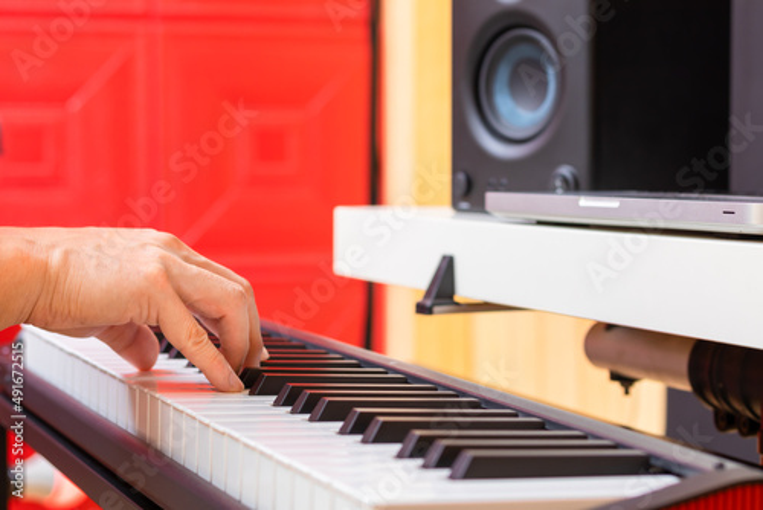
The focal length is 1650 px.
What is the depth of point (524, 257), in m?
1.026
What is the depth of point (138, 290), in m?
0.792
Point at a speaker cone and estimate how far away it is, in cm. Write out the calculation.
Position in the image: (519, 84)
Opposite edges: (515, 141), (524, 28)
Span in the image = sqrt((524 - 515)^2 + (141 - 28)^2) = 113 px
True span: about 8.9 cm
Distance = focal length * true span / span in the image = 1650 * 8.9 / 113 = 130.0 cm
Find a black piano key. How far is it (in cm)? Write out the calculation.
Position in the image: (548, 463)
Opposite edges: (453, 464), (647, 461)
Span in the image = sqrt((647 - 453)^2 + (464 - 461)^2) = 194 px
True span: about 7.6 cm
Distance = focal length * true span / span in the image = 1650 * 7.6 / 194 = 64.6 cm
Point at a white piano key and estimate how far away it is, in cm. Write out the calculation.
Position in the image: (234, 466)
Opposite edges: (234, 437), (234, 497)
Span in the image = 497 - 437 = 60 px
True span: about 2.5 cm
Distance = focal length * true span / span in the image = 1650 * 2.5 / 60 = 68.8 cm
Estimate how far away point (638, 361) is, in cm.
111.6
